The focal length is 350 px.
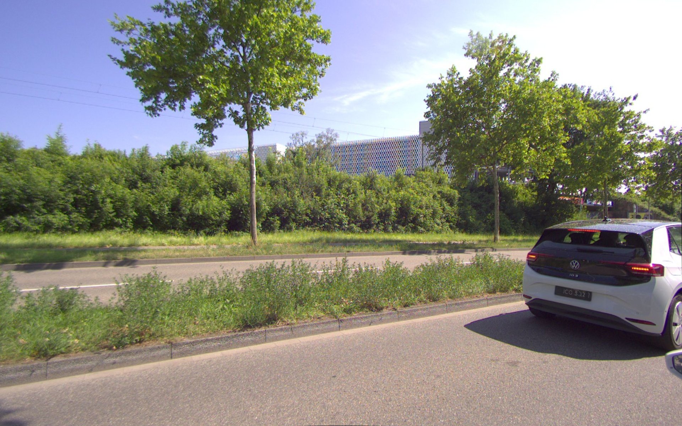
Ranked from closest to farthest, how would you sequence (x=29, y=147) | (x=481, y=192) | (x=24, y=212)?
(x=24, y=212) → (x=29, y=147) → (x=481, y=192)

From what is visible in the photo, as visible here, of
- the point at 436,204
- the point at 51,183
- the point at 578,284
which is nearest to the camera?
the point at 578,284

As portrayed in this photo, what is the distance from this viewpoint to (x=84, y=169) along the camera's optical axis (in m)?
21.4

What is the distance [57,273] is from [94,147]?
898 inches

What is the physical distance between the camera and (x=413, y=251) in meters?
15.8

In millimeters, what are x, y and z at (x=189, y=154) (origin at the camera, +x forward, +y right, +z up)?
(28167, -12390, 4702)

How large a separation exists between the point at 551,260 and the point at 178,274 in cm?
790

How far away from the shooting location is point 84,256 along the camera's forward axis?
32.6 ft

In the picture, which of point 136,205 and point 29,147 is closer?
point 136,205

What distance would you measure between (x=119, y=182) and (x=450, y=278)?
2262 centimetres

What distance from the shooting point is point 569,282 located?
4.23 metres

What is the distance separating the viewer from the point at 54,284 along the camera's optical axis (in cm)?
703

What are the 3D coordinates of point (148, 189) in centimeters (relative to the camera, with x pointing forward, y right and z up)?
(2349, -1313, 166)

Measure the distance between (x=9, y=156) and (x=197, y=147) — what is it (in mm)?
11679

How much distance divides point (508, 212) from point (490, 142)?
2368cm

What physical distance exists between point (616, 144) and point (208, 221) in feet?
95.1

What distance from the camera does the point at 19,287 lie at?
6698 mm

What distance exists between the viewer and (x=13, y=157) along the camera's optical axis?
20.9 m

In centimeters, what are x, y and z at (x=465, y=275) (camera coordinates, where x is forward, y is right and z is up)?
(701, 245, -115)

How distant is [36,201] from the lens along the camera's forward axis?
18602mm

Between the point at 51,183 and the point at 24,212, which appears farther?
the point at 51,183

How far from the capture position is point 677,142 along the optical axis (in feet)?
126

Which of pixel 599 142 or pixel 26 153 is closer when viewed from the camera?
pixel 26 153
